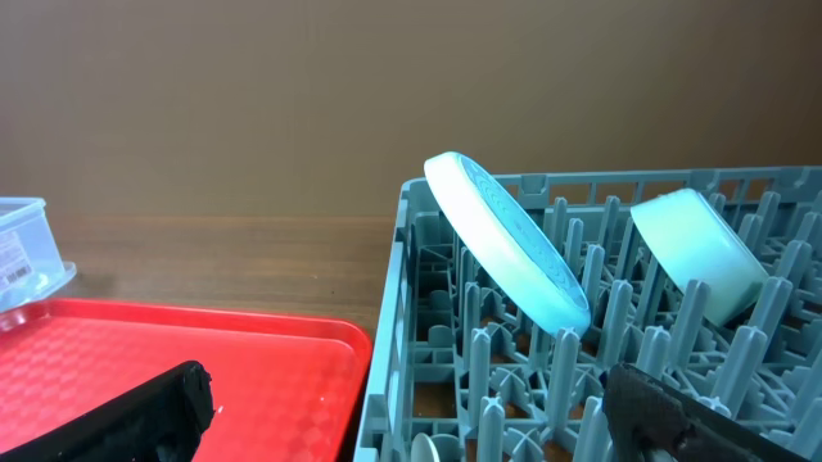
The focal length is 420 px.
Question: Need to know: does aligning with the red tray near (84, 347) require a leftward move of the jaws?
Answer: Yep.

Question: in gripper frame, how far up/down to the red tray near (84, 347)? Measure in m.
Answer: Down: 0.197 metres.

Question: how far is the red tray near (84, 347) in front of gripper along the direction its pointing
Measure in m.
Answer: 0.241 metres.

